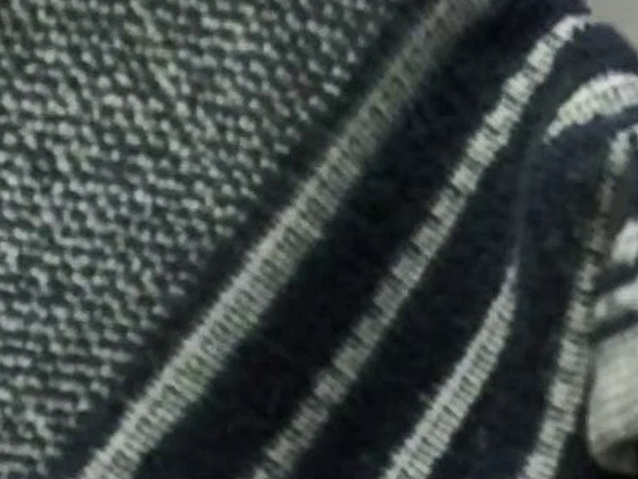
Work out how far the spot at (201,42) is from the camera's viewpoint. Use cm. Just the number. 16.8
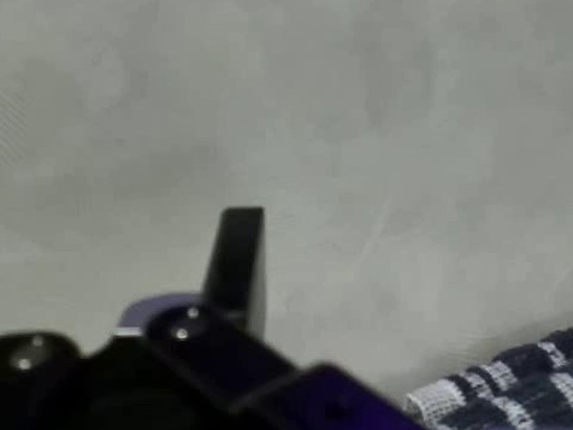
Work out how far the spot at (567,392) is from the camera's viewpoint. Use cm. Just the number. 24.2
